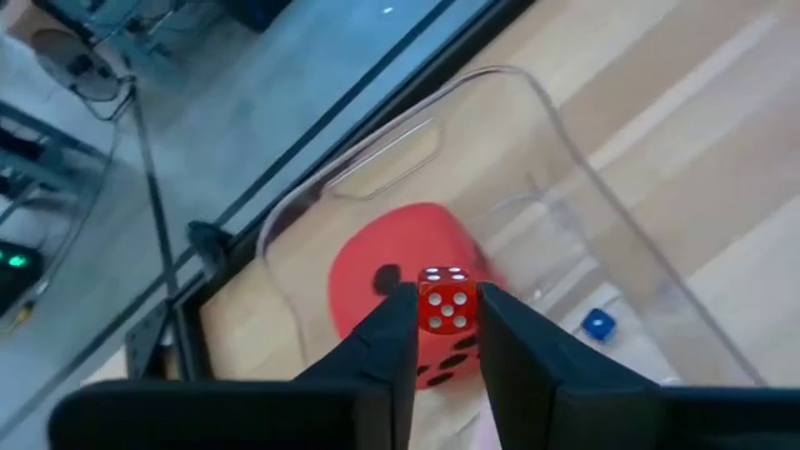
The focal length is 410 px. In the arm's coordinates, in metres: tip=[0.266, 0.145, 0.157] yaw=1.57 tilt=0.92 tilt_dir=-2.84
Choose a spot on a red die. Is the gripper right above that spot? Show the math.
Red die: at (445, 285)
Where the gripper would land: (441, 299)
Offset right in the image ≈ 0.004 m
Offset up in the image ≈ 0.000 m
Image right, in the arm's axes = (cos(yaw), sin(yaw)) = (cos(1.57), sin(1.57)) = (0.001, 1.000)
Image up, in the arm's axes = (-sin(yaw), cos(yaw)) = (-1.000, 0.001)
Move = offset right × image right + offset up × image up = 0.004 × (0.001, 1.000) + 0.000 × (-1.000, 0.001) = (0.000, 0.004) m
Goal = tip + move = (0.266, 0.145) + (0.000, 0.004) = (0.266, 0.149) m
Distance to move = √(0.000² + 0.004²) = 0.004 m
Lined up (within 0.02 m)? 0.004 < 0.02, so yes
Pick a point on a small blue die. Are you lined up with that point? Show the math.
Small blue die: at (598, 324)
Where the gripper would land: (441, 299)
Offset right in the image ≈ 0.047 m
Offset up in the image ≈ 0.026 m (as if seen from straight overhead; perspective puts the point's pixel below the landing spot)
Image right, in the arm's axes = (cos(yaw), sin(yaw)) = (cos(1.57), sin(1.57)) = (0.001, 1.000)
Image up, in the arm's axes = (-sin(yaw), cos(yaw)) = (-1.000, 0.001)
Move = offset right × image right + offset up × image up = 0.047 × (0.001, 1.000) + 0.026 × (-1.000, 0.001) = (-0.026, 0.047) m
Goal = tip + move = (0.266, 0.145) + (-0.026, 0.047) = (0.240, 0.192) m
Distance to move = √((-0.026)² + 0.047²) = 0.054 m
Lined up (within 0.02 m)? 0.054 ≥ 0.02, so no
